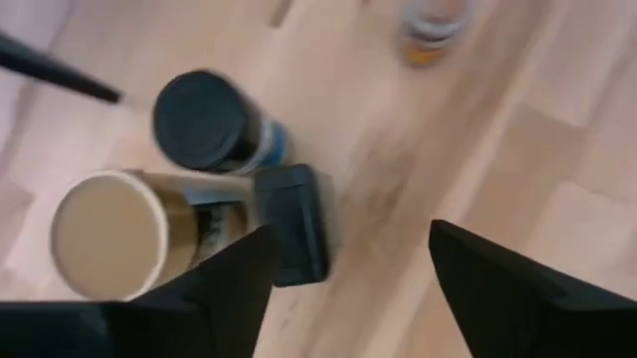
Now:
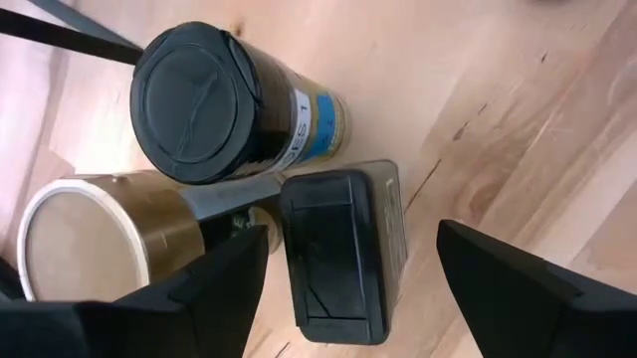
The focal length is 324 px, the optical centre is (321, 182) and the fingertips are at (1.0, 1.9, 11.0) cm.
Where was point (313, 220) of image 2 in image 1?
[275, 199]
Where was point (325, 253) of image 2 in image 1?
[284, 221]
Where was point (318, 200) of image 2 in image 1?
[279, 184]
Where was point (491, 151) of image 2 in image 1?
[393, 165]
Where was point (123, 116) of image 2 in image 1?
[94, 143]
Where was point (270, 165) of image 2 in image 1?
[241, 166]
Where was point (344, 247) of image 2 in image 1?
[296, 216]
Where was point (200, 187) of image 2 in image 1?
[195, 178]
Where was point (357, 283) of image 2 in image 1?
[305, 238]
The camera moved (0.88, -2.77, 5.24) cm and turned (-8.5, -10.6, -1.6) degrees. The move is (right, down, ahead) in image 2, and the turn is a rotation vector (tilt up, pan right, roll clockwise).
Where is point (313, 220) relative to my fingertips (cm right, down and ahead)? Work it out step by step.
Match in image 1: (275, 199)
Lens distortion: small
Corrected for the turn = (275, 199) rotated by (8.5, 10.6, 1.6) degrees = (336, 150)
Shift in y = 150 - 220 = -70 px
Pixels from centre = 150 - 182 = -32 px
Depth = (focal length * move down - pixels from centre * move ahead) / shift = (324 * (-2.77) - (-32) * 5.24) / (-70) = (-897.48 - (-167.68)) / (-70) = -729.8 / (-70) = 10.4 cm
Right of the camera = (x - centre x) * depth / focal length = (313 - 321) * 10.4 / 324 = -0.3 cm
Down from the camera = (y - centre y) * depth / focal length = (220 - 182) * 10.4 / 324 = 1.2 cm
From the fingertips = (right, down, depth) - fingertips = (-0.3, 1.2, 10.4) - (1.0, 1.9, 11.0) = (-1.3, -0.7, -0.6) cm
Between the fingers? yes
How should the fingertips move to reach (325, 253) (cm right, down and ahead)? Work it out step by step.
Match in image 1: (284, 221)
Lens distortion: small
Corrected for the turn = (284, 221) rotated by (8.5, 10.6, 1.6) degrees = (344, 172)
Shift in y = 172 - 253 = -81 px
Pixels from centre = 172 - 182 = -10 px
Depth = (focal length * move down - pixels from centre * move ahead) / shift = (324 * (-2.77) - (-10) * 5.24) / (-81) = (-897.48 - (-52.4)) / (-81) = -845.08 / (-81) = 10.4 cm
Right of the camera = (x - centre x) * depth / focal length = (325 - 321) * 10.4 / 324 = 0.1 cm
Down from the camera = (y - centre y) * depth / focal length = (253 - 182) * 10.4 / 324 = 2.3 cm
From the fingertips = (right, down, depth) - fingertips = (0.1, 2.3, 10.4) - (1.0, 1.9, 11.0) = (-0.9, 0.4, -0.6) cm
Between the fingers? yes
